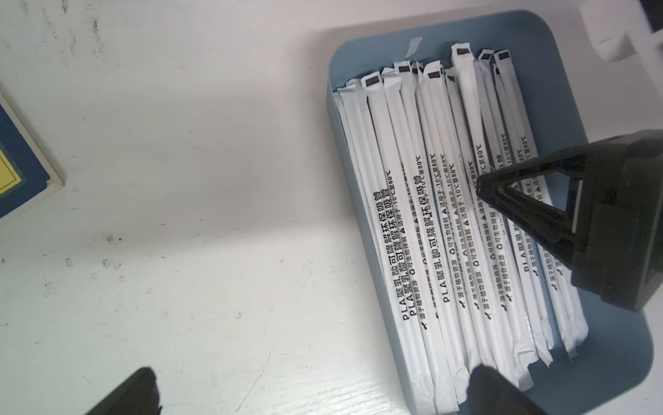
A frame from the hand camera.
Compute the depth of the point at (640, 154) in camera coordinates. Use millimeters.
150
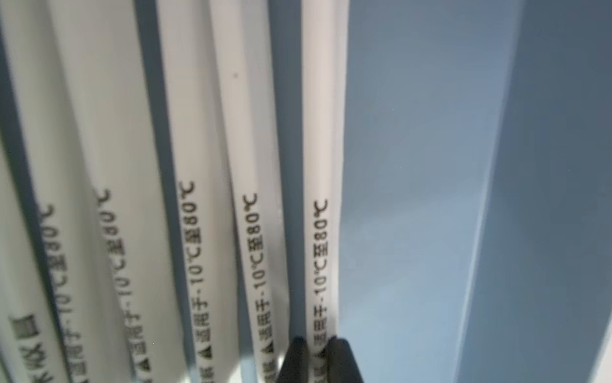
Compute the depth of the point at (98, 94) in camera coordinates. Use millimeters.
62
